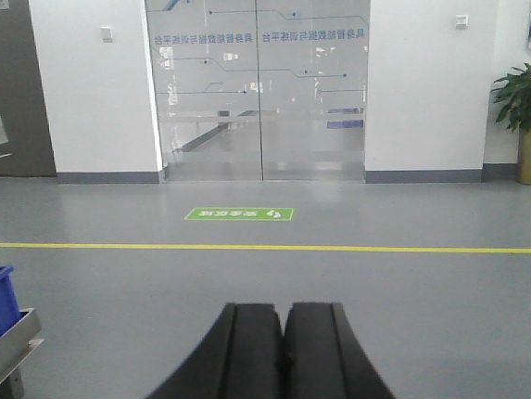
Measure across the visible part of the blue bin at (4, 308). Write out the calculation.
True size ≈ 16.5 cm
Edges: (4, 266), (4, 333)
Apparent size = 333 - 266 = 67 px
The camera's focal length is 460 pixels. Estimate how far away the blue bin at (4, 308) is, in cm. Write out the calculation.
Distance = focal length * true size / apparent size = 460 * 16.5 / 67 = 113.3 cm
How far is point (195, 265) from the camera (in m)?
2.35
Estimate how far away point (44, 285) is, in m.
2.19
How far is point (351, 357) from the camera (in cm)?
10.4
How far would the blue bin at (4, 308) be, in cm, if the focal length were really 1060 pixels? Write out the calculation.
Distance = focal length * true size / apparent size = 1060 * 16.5 / 67 = 261.0 cm
